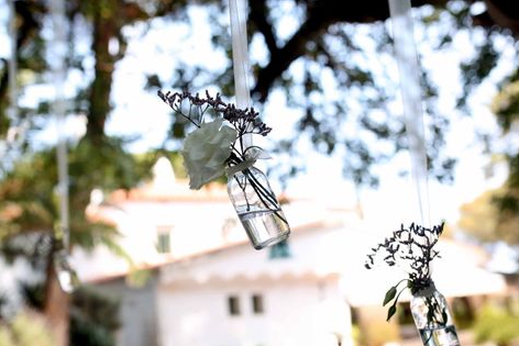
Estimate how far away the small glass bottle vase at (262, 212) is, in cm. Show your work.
Opposite edges: (240, 171), (274, 245)
Real size: about 19.4 cm
Apparent size = sqrt((274 - 240)^2 + (245 - 171)^2) = 81 px
Focal length: about 760 px
Depth = focal length * real size / apparent size = 760 * 19.4 / 81 = 182.0 cm
